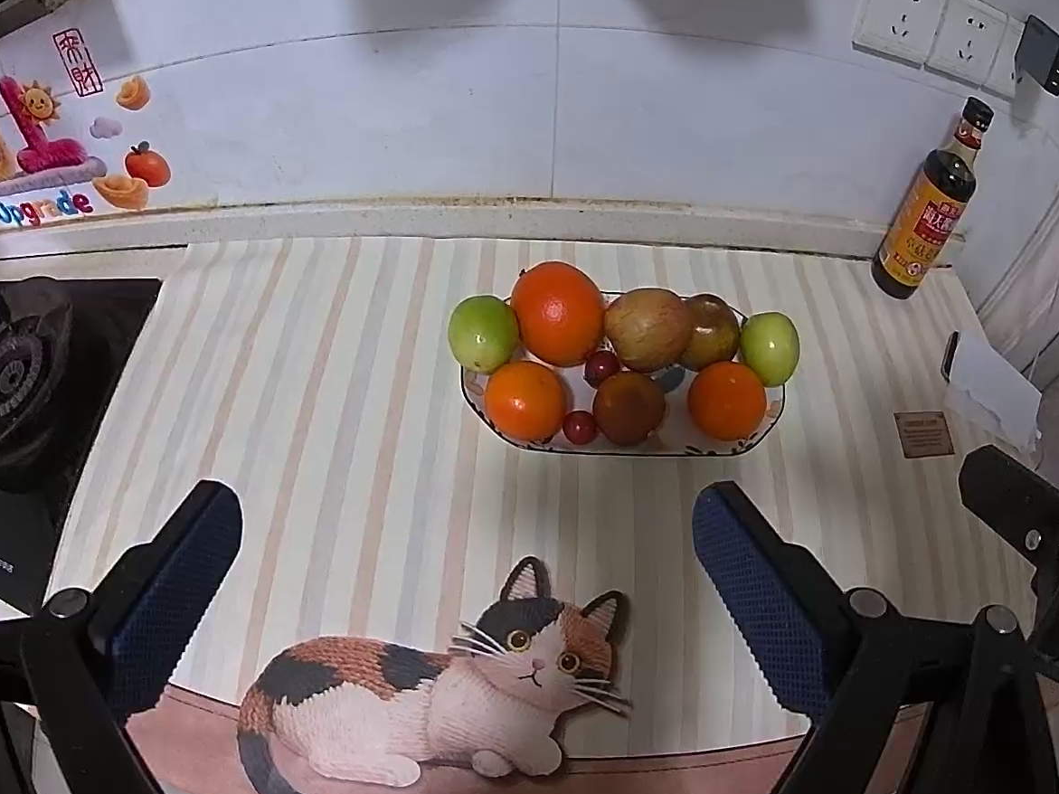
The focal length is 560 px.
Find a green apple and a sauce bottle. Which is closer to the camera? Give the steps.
Green apple: at (483, 334), depth ≈ 42.0 cm
Sauce bottle: at (900, 257), depth ≈ 46.2 cm
Compare the depths: 42.0 < 46.2
Answer: green apple
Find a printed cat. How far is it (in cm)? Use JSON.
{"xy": [367, 710], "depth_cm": 31.5}
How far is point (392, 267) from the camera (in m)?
0.565
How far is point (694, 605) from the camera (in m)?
0.344
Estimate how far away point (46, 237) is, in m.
0.626
